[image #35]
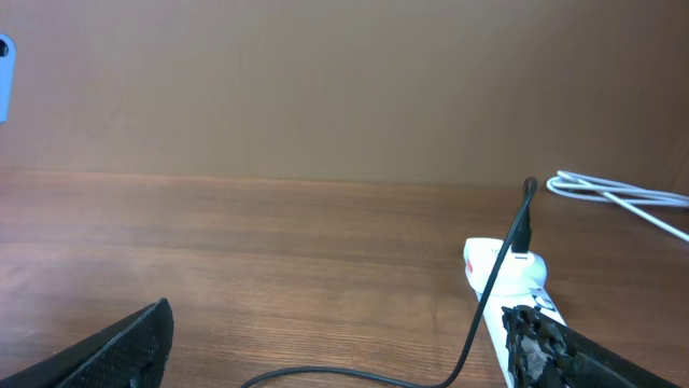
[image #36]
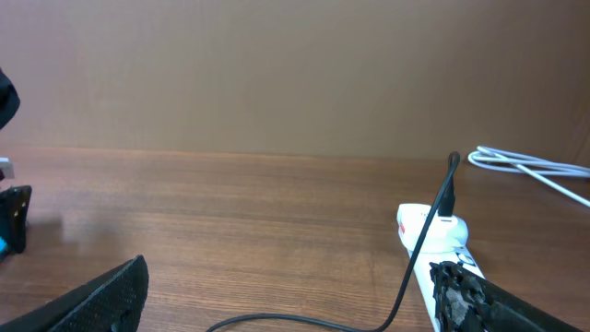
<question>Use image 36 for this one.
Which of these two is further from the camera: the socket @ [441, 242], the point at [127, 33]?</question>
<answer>point at [127, 33]</answer>
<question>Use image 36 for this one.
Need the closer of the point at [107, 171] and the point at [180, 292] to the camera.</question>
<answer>point at [180, 292]</answer>
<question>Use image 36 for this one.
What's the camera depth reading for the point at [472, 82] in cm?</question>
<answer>55.4</answer>
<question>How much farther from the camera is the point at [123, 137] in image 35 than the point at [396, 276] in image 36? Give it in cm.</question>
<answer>30.4</answer>
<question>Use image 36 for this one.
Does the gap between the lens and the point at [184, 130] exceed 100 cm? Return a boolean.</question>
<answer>false</answer>
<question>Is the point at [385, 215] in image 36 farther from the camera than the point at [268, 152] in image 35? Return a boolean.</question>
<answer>false</answer>
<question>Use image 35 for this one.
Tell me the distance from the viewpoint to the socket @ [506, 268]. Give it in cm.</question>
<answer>33.2</answer>
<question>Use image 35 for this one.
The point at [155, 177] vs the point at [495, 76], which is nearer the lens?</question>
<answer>point at [495, 76]</answer>
